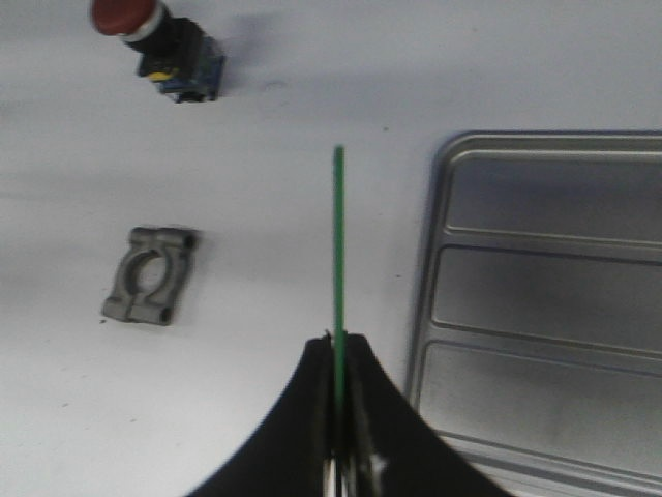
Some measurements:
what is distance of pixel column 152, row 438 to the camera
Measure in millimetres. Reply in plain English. Somewhere near 266 millimetres.
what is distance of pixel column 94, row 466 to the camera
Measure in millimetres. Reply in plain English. Somewhere near 272 millimetres.
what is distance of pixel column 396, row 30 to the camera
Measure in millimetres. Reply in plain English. Somewhere near 290 millimetres.
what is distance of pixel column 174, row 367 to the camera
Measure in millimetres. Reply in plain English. Somewhere near 274 millimetres.
